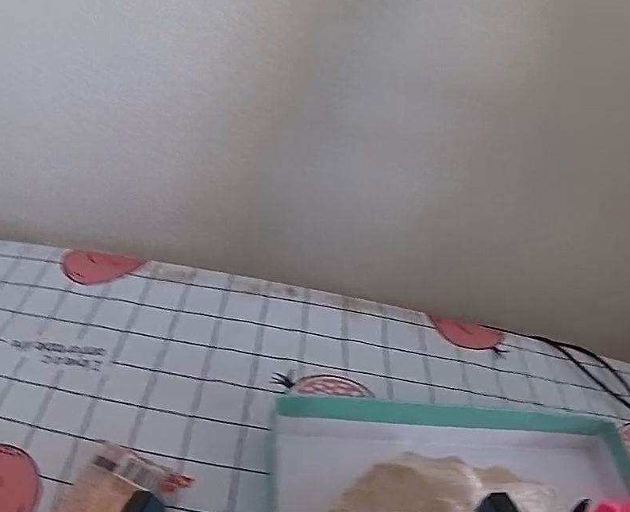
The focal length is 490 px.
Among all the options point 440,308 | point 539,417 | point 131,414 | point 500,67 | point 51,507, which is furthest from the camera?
point 440,308

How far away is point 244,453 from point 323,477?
0.043 m

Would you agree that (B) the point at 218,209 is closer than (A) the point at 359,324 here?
No

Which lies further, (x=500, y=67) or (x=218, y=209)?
(x=218, y=209)

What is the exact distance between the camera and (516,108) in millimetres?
350

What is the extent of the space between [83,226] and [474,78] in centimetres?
35.5

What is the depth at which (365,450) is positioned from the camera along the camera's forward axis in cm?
24.7

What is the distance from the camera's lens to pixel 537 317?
439mm

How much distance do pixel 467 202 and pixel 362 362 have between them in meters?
0.169

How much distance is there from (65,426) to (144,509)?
178 mm

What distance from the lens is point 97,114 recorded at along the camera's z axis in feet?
1.215

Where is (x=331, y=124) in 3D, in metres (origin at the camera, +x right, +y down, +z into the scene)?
(0.012, -0.103, 0.371)

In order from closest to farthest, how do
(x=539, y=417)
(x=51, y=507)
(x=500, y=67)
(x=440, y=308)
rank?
(x=51, y=507)
(x=539, y=417)
(x=500, y=67)
(x=440, y=308)

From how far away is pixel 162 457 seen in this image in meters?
0.225

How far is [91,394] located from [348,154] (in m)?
0.255

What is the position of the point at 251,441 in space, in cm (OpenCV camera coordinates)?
(-3.5, 9.8, 24.5)

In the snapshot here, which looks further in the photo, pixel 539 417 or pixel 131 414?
pixel 539 417

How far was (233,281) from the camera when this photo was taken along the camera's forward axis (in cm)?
36.2

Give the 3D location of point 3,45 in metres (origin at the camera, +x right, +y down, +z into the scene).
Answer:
(-0.263, -0.202, 0.336)

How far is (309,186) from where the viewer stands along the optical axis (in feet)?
1.302

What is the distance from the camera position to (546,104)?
344 mm

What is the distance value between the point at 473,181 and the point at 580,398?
0.193 meters

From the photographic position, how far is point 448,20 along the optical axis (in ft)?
1.060
